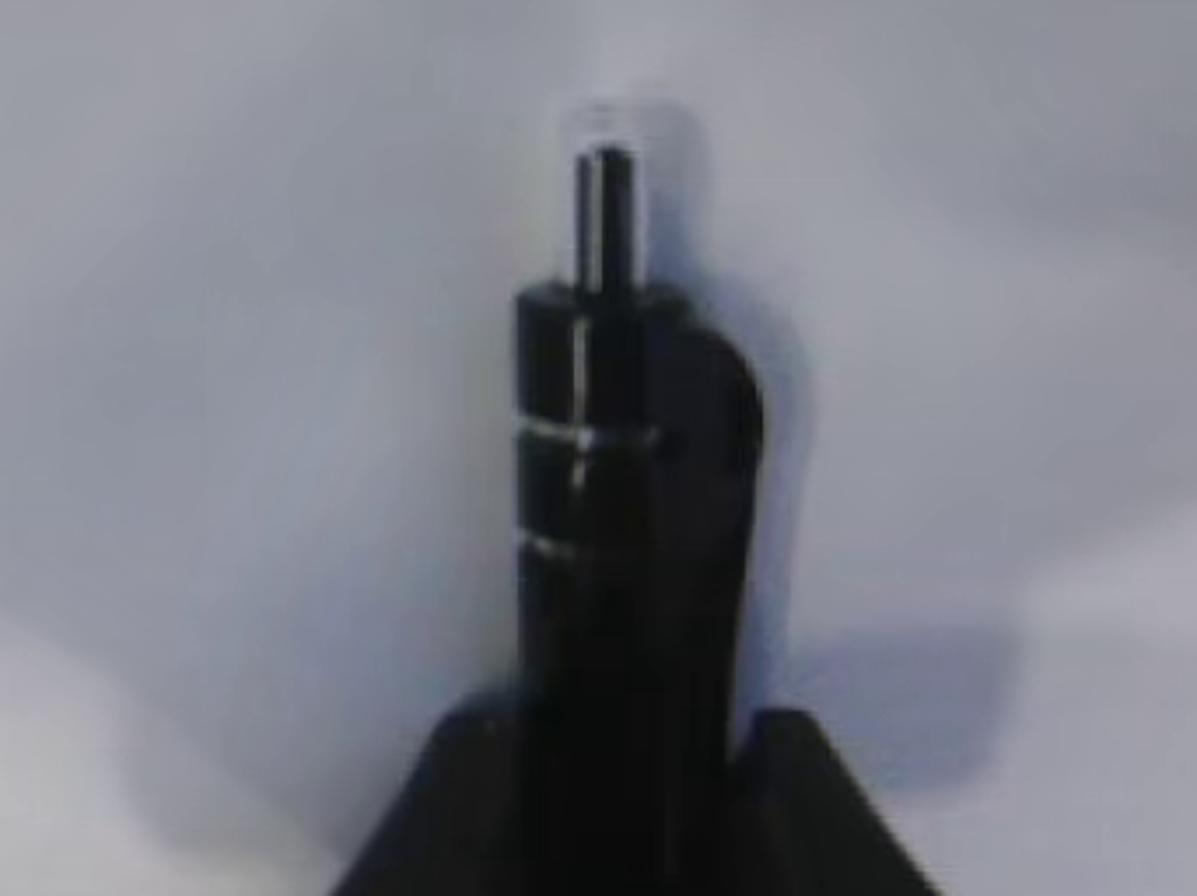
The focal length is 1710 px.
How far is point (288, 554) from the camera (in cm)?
11.8
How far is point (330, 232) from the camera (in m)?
0.114
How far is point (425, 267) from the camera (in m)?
0.115
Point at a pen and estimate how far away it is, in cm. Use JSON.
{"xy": [635, 400], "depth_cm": 10.5}
